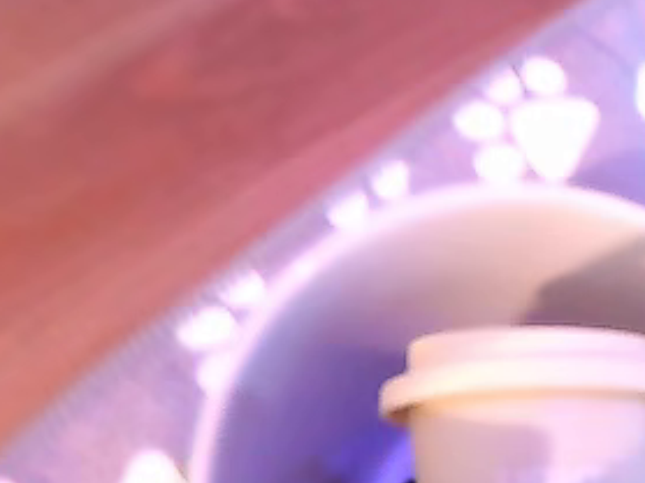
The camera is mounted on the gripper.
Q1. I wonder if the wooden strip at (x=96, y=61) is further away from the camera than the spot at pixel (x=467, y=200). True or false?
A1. true

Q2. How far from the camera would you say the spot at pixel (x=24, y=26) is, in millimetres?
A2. about 229 millimetres

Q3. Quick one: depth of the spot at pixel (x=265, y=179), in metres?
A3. about 0.208 metres

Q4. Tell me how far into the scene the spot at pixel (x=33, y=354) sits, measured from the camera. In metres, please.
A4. about 0.196 metres

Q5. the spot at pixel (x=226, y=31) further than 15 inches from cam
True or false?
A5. false

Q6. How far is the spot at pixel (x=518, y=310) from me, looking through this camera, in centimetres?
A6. about 14.4 centimetres

